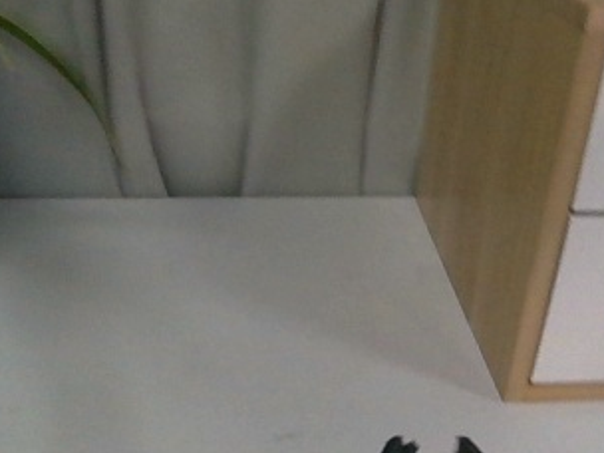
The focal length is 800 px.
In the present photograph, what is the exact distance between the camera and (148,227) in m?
0.596

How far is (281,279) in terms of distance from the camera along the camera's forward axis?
536 millimetres

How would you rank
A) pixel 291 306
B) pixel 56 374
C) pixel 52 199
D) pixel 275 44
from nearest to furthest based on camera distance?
pixel 56 374 < pixel 291 306 < pixel 275 44 < pixel 52 199

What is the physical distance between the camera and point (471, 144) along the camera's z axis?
482 millimetres

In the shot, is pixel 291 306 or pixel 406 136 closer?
pixel 291 306

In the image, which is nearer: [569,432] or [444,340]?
[569,432]

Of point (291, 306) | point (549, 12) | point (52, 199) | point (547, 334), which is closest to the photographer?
point (549, 12)

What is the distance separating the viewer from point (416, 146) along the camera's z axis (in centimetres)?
61.3

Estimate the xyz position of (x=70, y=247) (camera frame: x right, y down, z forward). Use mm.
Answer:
(-162, 16, 566)

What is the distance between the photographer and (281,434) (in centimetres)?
39.4

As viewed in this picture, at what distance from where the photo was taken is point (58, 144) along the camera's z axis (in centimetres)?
59.9

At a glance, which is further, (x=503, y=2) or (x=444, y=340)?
(x=444, y=340)

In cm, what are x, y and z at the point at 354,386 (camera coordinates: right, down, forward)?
(2.9, 8.8, 43.0)

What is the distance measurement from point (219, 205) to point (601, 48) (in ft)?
1.205

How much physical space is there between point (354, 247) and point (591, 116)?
26.5cm

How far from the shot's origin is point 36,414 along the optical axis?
1.324ft

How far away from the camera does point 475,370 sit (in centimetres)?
44.4

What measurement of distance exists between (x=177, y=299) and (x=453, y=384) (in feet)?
0.607

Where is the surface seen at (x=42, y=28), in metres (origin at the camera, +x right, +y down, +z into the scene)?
(-0.171, -0.129, 0.549)

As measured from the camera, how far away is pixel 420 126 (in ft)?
1.982

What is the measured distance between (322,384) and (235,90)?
247 mm

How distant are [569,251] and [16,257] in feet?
1.205

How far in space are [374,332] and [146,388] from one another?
0.459ft
